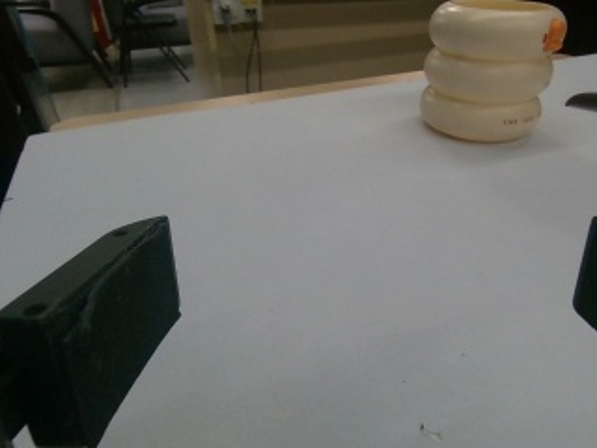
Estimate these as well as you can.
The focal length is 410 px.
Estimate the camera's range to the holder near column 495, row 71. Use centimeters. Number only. 29
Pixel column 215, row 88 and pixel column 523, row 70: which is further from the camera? pixel column 215, row 88
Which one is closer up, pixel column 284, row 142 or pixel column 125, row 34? pixel column 284, row 142
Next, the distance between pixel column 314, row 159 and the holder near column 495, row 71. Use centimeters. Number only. 15
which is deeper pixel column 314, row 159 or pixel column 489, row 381 pixel column 314, row 159
